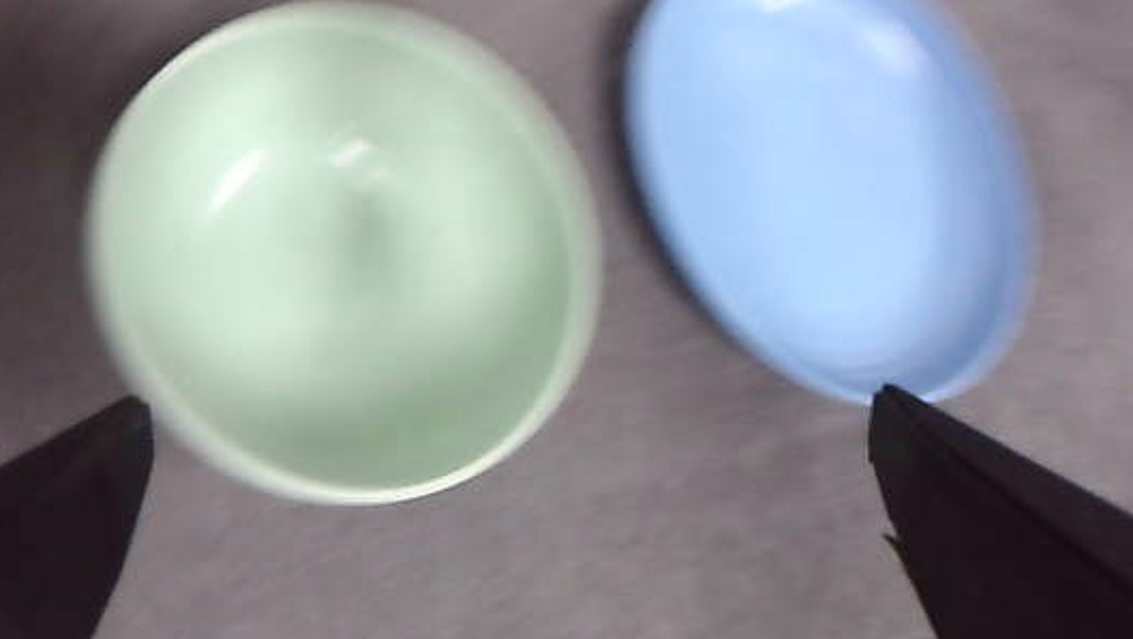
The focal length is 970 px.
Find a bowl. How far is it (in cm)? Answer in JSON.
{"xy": [345, 251], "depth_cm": 31.9}
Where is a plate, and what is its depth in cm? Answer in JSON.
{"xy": [832, 159], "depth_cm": 41.8}
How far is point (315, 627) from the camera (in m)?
0.28
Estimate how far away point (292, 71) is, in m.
0.29
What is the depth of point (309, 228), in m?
0.32
